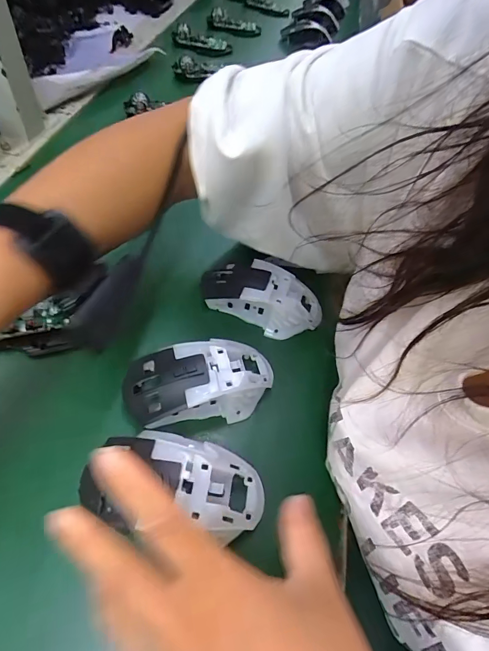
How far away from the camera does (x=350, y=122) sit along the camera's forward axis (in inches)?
8.46

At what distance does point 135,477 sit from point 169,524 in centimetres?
2.4

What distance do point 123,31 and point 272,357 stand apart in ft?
2.37

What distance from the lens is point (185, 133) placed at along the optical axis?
26.0 cm

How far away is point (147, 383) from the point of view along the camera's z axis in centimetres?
26.8

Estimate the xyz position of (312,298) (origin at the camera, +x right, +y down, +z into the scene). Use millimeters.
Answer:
(66, -26, 351)

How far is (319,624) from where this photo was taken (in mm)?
139

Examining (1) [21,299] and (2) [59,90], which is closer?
(1) [21,299]

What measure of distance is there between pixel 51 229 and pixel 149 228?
9.3 centimetres

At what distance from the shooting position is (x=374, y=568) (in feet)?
0.68

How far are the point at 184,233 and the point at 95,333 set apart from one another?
0.568 ft

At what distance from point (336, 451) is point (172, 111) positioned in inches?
10.00

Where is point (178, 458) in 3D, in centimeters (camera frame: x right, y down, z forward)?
(-4.2, 8.4, 23.1)

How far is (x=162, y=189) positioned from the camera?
279 mm

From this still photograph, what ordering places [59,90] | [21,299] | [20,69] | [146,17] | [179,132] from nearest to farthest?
[21,299], [179,132], [20,69], [59,90], [146,17]

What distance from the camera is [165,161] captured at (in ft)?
0.89

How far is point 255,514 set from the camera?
0.785ft

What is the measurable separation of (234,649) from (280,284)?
0.26m

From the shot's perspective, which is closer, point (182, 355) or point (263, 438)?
point (182, 355)

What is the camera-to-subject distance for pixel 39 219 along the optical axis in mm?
202

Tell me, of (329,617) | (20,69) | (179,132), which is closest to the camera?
(329,617)

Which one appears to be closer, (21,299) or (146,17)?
(21,299)

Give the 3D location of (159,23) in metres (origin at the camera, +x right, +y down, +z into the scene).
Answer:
(-0.181, -0.641, 0.776)
